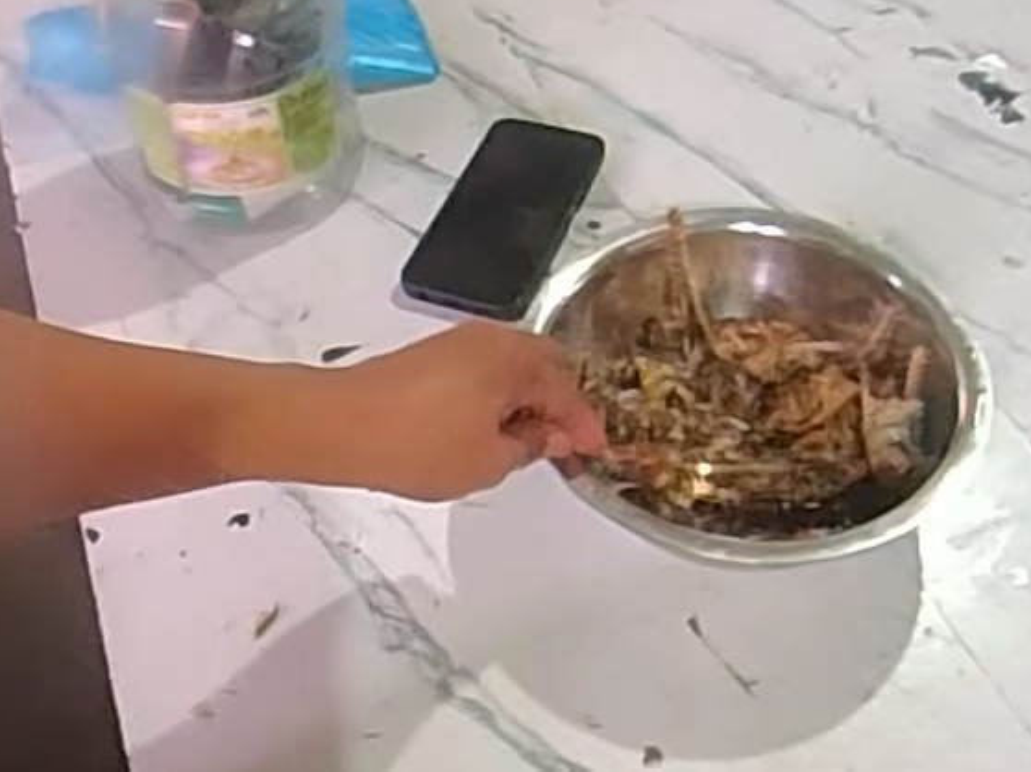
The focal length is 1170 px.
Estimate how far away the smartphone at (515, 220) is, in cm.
74.5
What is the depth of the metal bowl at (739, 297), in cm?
58.5
